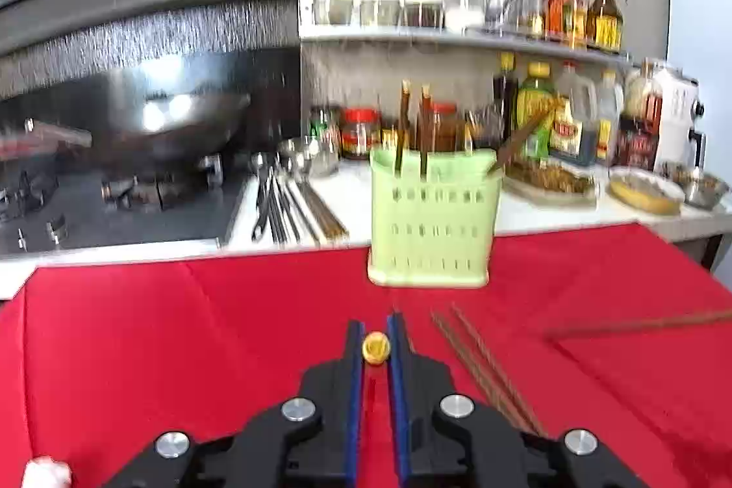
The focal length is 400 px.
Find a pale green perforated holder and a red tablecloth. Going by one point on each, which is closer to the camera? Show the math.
Pale green perforated holder: pixel (434, 220), depth ≈ 41.7 cm
Red tablecloth: pixel (177, 350), depth ≈ 33.9 cm
Depths: 33.9 < 41.7
Closer: red tablecloth
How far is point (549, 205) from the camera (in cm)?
66.5
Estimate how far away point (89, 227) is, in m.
0.549
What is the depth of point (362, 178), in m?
0.779
